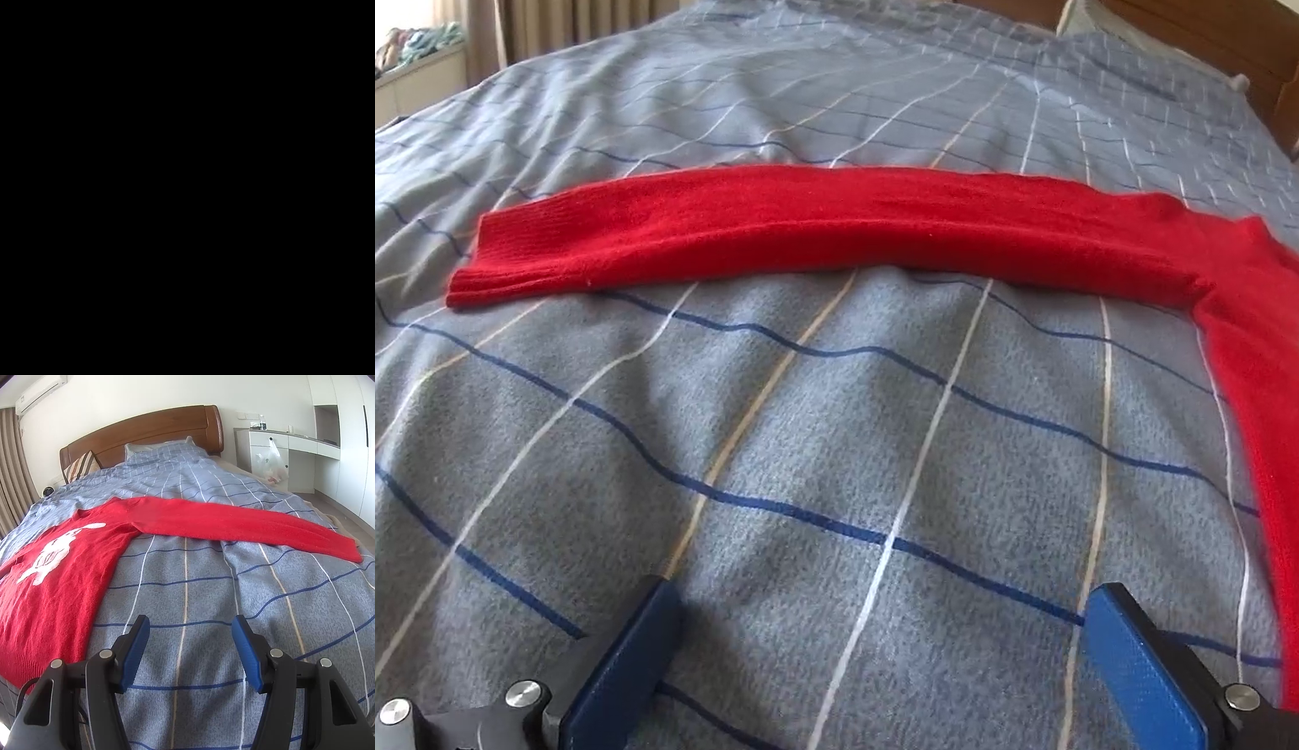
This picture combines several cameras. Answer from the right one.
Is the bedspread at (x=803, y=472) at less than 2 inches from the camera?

Nope.

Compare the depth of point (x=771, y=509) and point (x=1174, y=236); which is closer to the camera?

point (x=771, y=509)

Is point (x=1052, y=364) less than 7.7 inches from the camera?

Yep.

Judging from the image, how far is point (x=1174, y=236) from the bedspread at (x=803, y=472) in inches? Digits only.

11

